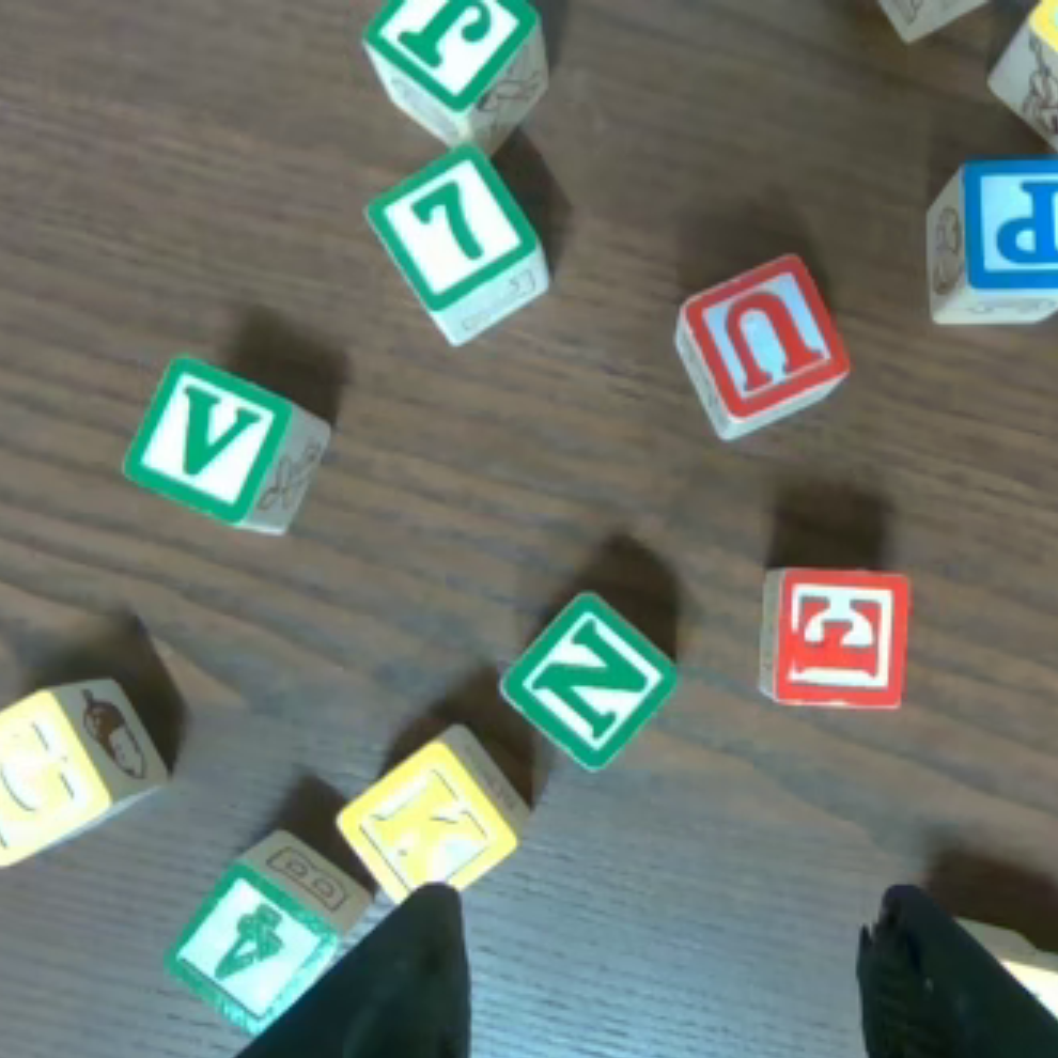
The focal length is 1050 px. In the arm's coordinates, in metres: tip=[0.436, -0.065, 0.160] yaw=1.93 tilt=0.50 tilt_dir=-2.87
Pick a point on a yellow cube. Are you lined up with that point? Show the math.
Yellow cube: at (434, 828)
Where the gripper would land: (622, 758)
Error right in the picture ≈ -0.042 m
Error up in the picture ≈ -0.015 m
Picture right, in the arm's axes = (cos(yaw), sin(yaw)) = (cos(1.93), sin(1.93)) = (-0.352, 0.936)
Picture up, in the arm's axes = (-sin(yaw), cos(yaw)) = (-0.936, -0.352)
Move = error right × picture right + error up × picture up = -0.042 × (-0.352, 0.936) + (-0.015) × (-0.936, -0.352) = (0.029, -0.034) m
New position = tip + move = (0.436, -0.065) + (0.029, -0.034) = (0.465, -0.099) m
Length of the move = √(0.029² + (-0.034)²) = 0.045 m
Lined up (within 0.02 m)? 0.045 ≥ 0.02, so no
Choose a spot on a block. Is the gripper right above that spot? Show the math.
Block: at (56, 764)
Where the gripper would land: (622, 758)
Error right in the picture ≈ -0.125 m
Error up in the picture ≈ -0.002 m
Picture right, in the arm's axes = (cos(yaw), sin(yaw)) = (cos(1.93), sin(1.93)) = (-0.352, 0.936)
Picture up, in the arm's axes = (-sin(yaw), cos(yaw)) = (-0.936, -0.352)
Move = error right × picture right + error up × picture up = -0.125 × (-0.352, 0.936) + (-0.002) × (-0.936, -0.352) = (0.046, -0.116) m
New position = tip + move = (0.436, -0.065) + (0.046, -0.116) = (0.482, -0.181) m
Length of the move = √(0.046² + (-0.116)²) = 0.125 m
Lined up (within 0.02 m)? 0.125 ≥ 0.02, so no
